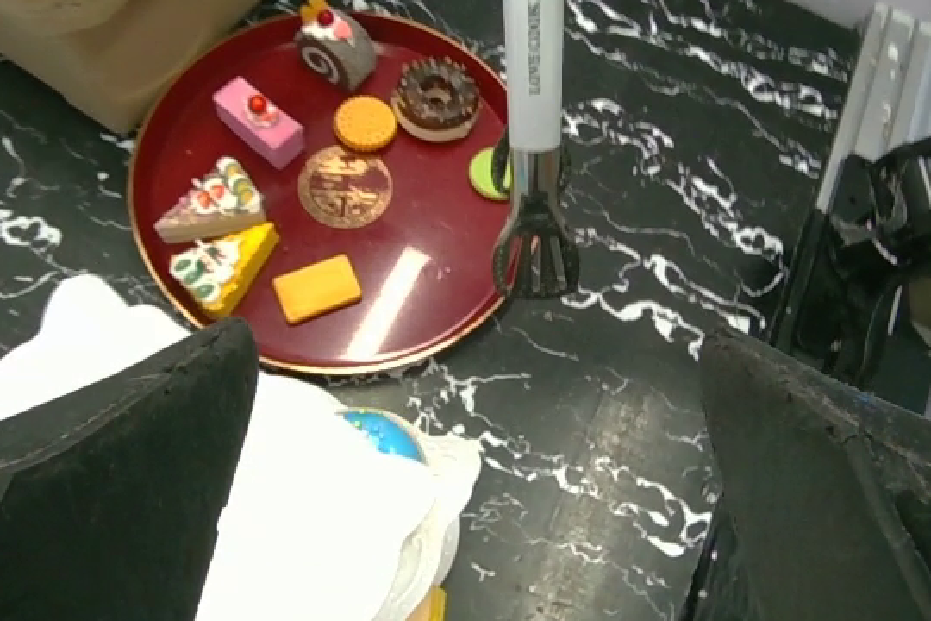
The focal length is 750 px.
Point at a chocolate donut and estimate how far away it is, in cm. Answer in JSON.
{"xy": [437, 95], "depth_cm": 60.5}
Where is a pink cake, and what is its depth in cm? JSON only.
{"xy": [254, 118], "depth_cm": 54.3}
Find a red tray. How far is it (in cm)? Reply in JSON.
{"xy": [421, 250], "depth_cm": 56.2}
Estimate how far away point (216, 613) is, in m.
0.23
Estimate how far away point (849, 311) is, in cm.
59.0
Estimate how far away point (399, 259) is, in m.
0.56
